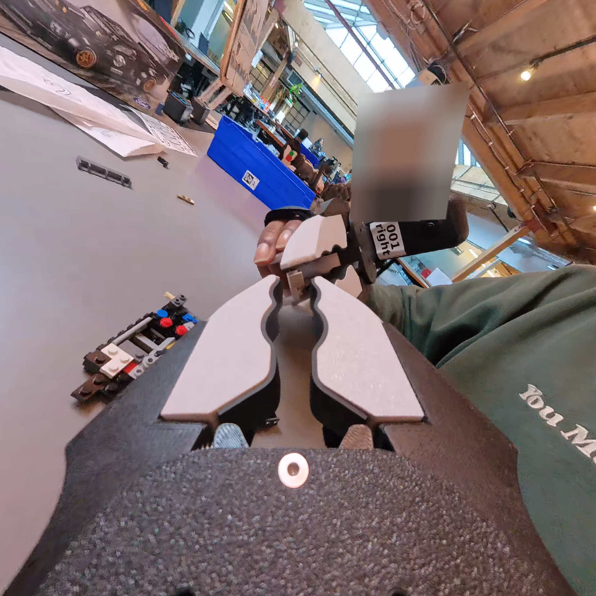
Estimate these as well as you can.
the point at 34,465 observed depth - 109 mm
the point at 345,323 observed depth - 94 mm
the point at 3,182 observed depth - 191 mm
